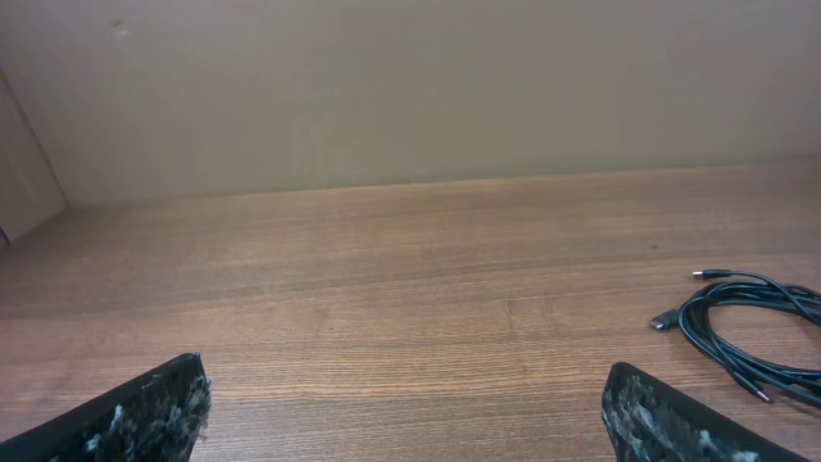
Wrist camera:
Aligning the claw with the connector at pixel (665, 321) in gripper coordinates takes 0.207 meters right and 0.141 meters down.
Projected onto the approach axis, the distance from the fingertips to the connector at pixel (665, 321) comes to 0.199 meters.
